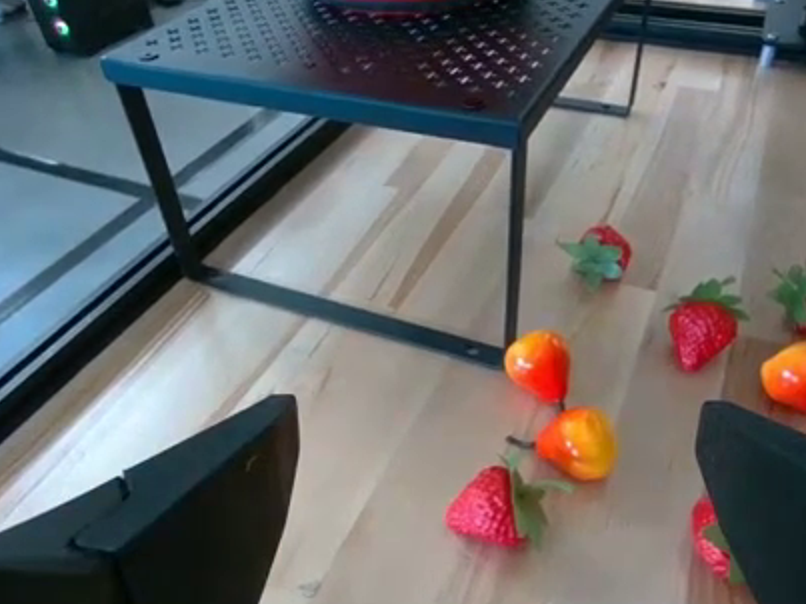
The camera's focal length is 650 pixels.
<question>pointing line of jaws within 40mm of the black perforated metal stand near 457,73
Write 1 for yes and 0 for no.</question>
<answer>0</answer>
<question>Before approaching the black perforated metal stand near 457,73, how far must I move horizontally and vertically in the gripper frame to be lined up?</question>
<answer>0.6cm to the left, 6.4cm up</answer>
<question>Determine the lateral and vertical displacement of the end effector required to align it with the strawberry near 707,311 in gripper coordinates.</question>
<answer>12.1cm to the right, 4.8cm down</answer>
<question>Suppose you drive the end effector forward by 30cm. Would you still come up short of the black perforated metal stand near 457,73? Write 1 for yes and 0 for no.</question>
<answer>0</answer>
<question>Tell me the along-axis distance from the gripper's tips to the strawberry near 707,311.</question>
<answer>approx. 21.3cm</answer>
